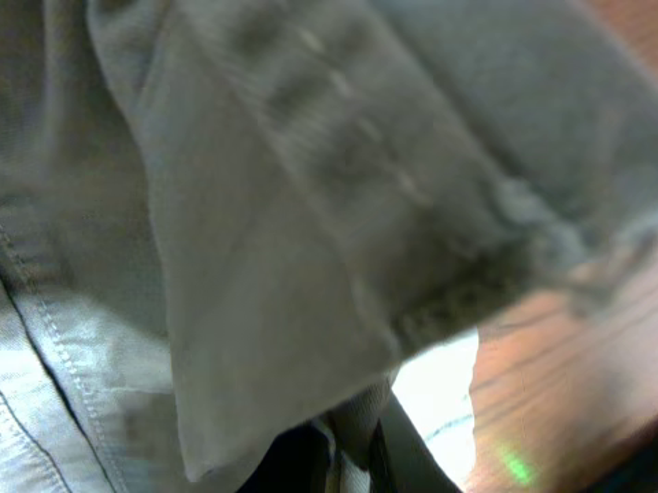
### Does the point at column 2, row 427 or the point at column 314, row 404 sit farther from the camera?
the point at column 2, row 427

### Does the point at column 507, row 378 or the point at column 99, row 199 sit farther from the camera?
the point at column 507, row 378

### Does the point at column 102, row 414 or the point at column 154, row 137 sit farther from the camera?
the point at column 102, row 414

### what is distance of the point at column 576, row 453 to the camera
281 millimetres

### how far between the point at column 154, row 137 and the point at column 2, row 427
104 millimetres

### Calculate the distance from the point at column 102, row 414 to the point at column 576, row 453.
282 millimetres

